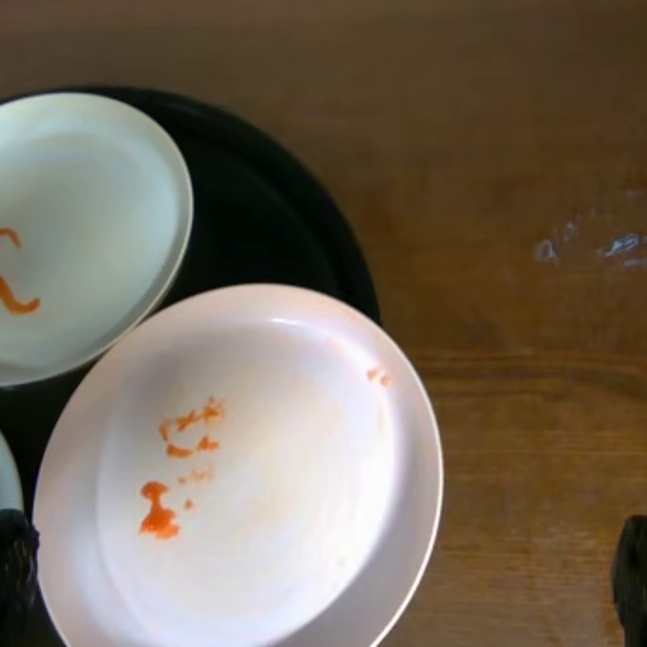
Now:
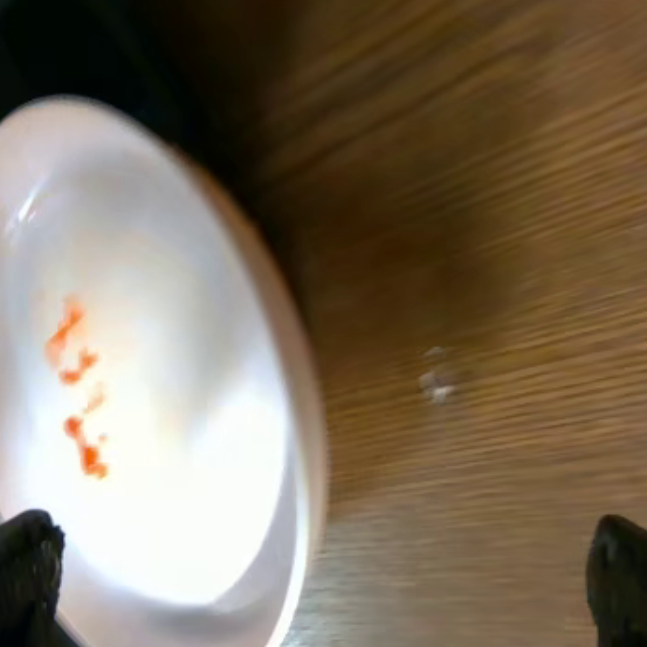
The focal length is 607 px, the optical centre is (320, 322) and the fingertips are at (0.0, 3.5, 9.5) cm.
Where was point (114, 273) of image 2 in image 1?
[269, 394]
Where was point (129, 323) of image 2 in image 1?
[264, 431]
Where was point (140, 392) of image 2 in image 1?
[247, 481]
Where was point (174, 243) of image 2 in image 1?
[336, 396]
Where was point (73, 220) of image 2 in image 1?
[255, 353]
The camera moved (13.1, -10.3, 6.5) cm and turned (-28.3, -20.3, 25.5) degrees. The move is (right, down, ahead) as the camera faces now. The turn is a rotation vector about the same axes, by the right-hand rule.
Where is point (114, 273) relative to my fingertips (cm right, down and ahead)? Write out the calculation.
Match in image 1: (269, 394)
Lens distortion: small
With the camera's turn undone = (269, 394) rotated by (28.3, 20.3, -25.5) degrees = (457, 51)
Shift in x = 457 - 114 = 343 px
Pixels from centre = 457 - 320 = 137 px
Depth = (focal length * move right - pixels from centre * move ahead) / shift = (607 * 13.1 - 137 * 6.5) / 343 = (7951.7 - 890.5) / 343 = 7061.2 / 343 = 20.6 cm
Right of the camera = (x - centre x) * depth / focal length = (114 - 320) * 20.6 / 607 = -7.0 cm
Down from the camera = (y - centre y) * depth / focal length = (273 - 322) * 20.6 / 607 = -1.7 cm
Offset = (right, down, depth) - fingertips = (-7.0, -1.7, 20.6) - (0.0, 3.5, 9.5) = (-7.0, -5.2, 11.1) cm
Between the fingers? no
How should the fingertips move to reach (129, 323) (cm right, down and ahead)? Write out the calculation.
Match in image 1: (264, 431)
Lens distortion: small
With the camera's turn undone = (264, 431) rotated by (28.3, 20.3, -25.5) degrees = (468, 92)
Shift in x = 468 - 129 = 339 px
Pixels from centre = 468 - 320 = 148 px
Depth = (focal length * move right - pixels from centre * move ahead) / shift = (607 * 13.1 - 148 * 6.5) / 339 = (7951.7 - 962) / 339 = 6989.7 / 339 = 20.6 cm
Right of the camera = (x - centre x) * depth / focal length = (129 - 320) * 20.6 / 607 = -6.5 cm
Down from the camera = (y - centre y) * depth / focal length = (323 - 322) * 20.6 / 607 = 0.0 cm
Offset = (right, down, depth) - fingertips = (-6.5, 0.0, 20.6) - (0.0, 3.5, 9.5) = (-6.5, -3.5, 11.1) cm
Between the fingers? no
